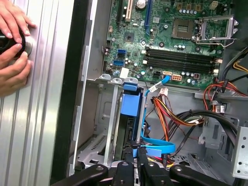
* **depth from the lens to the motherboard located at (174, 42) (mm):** 330
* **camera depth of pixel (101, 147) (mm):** 267
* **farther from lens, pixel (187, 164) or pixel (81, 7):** pixel (187, 164)
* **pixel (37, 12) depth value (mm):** 380
